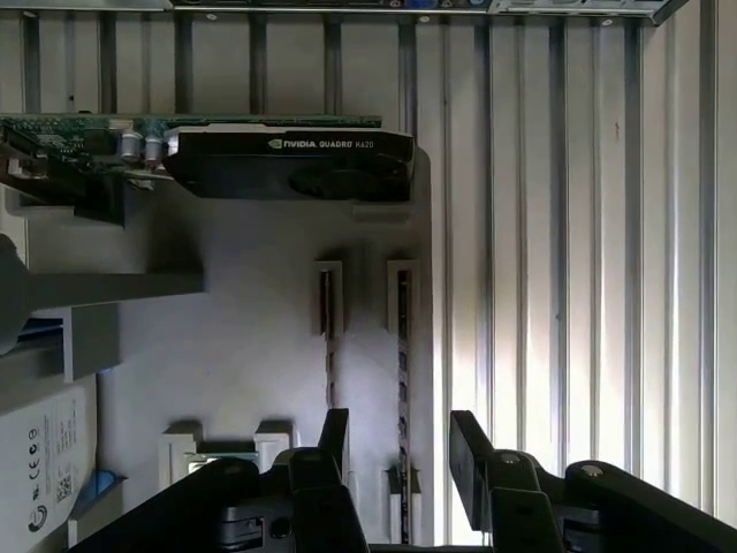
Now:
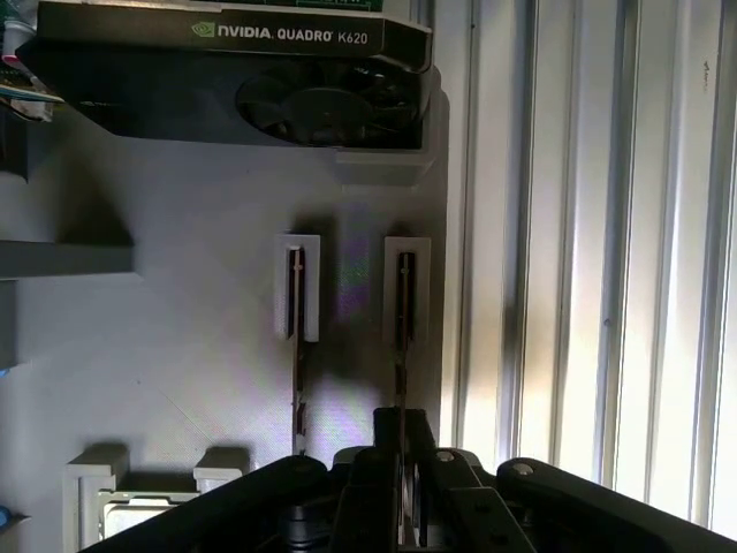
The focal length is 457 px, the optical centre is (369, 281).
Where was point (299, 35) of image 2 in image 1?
[332, 144]
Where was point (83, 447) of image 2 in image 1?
[168, 423]
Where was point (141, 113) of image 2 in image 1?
[221, 184]
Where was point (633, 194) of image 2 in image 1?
[569, 219]
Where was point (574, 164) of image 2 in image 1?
[524, 199]
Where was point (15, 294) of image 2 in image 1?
[117, 313]
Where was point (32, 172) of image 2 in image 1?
[128, 222]
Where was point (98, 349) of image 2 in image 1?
[178, 349]
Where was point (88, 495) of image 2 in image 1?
[176, 457]
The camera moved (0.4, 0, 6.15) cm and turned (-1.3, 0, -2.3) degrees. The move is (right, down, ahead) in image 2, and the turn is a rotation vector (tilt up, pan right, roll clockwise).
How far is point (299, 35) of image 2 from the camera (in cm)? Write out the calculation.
In image 1: (332, 144)
Lens distortion: small
Corrected for the turn = (332, 144) rotated by (1.3, 0, 2.3) degrees = (338, 131)
Shift in y = 131 - 35 = 96 px
Pixels from centre = 131 - 281 = -150 px
Depth = (focal length · move down - pixels from centre · move ahead) / shift = (457 · 0 - (-150) · 6.15) / 96 = (0 - (-922.5)) / 96 = 922.5 / 96 = 9.6 cm
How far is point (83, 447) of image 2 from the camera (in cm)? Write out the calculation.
In image 1: (168, 423)
Lens distortion: small
Corrected for the turn = (168, 423) rotated by (1.3, 0, 2.3) degrees = (164, 404)
Shift in x = 164 - 83 = 81 px
Pixels from centre = 164 - 369 = -205 px
Depth = (focal length · move right - pixels from centre · move ahead) / shift = (457 · 0.4 - (-205) · 6.15) / 81 = (182.8 - (-1260.75)) / 81 = 1443.55 / 81 = 17.8 cm
